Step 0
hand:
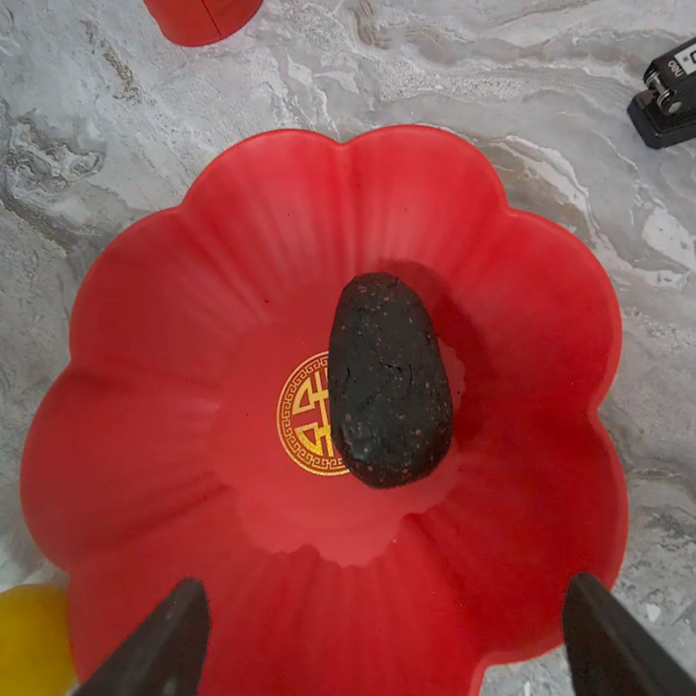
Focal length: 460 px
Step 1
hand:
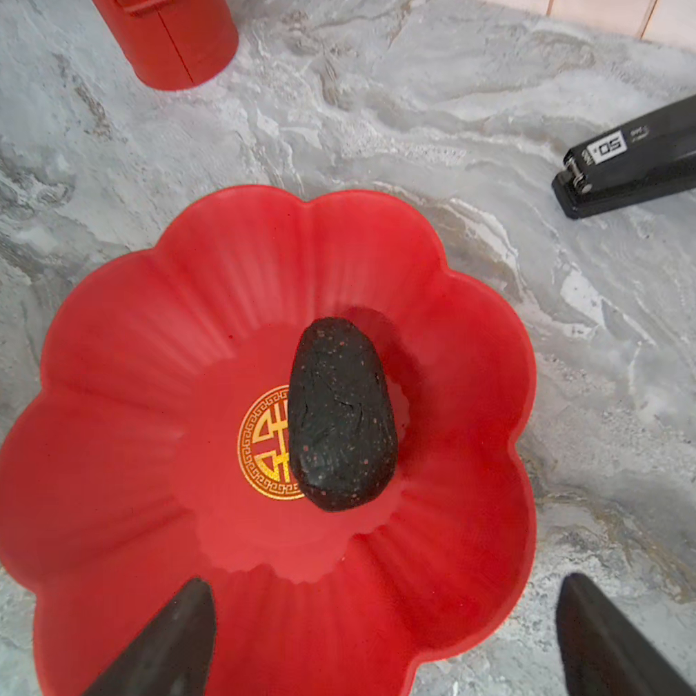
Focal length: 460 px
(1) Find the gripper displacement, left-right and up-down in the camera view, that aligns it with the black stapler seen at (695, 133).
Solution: The move is 7.2 in right and 2.6 in up.
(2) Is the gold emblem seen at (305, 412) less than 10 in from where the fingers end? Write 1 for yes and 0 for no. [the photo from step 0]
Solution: 1
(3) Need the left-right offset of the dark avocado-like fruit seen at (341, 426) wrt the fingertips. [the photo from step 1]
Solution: My estimate is 0.6 in left.
